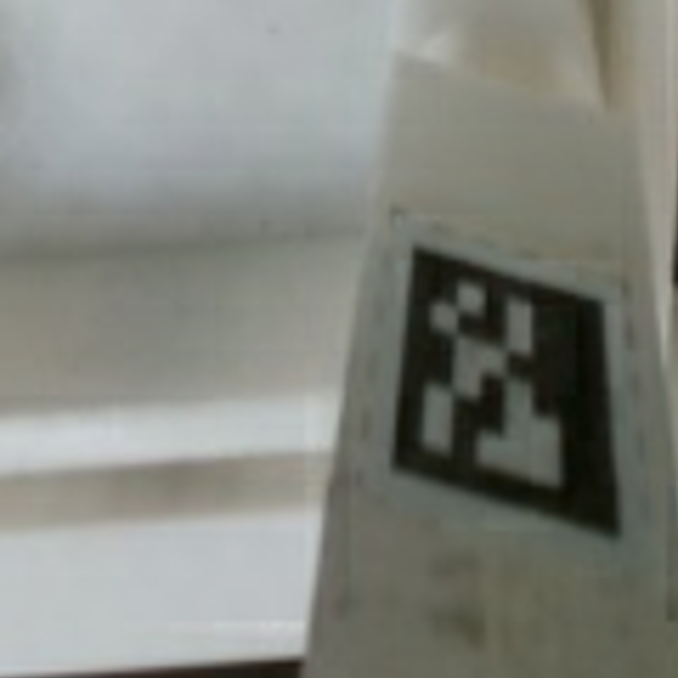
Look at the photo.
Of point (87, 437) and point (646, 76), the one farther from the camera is point (87, 437).
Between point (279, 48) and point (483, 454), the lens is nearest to point (483, 454).
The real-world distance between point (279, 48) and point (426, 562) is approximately 0.085 m.
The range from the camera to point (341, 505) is 0.075 m.
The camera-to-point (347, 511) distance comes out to 0.074 m.
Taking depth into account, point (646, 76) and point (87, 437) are 0.091 m apart.
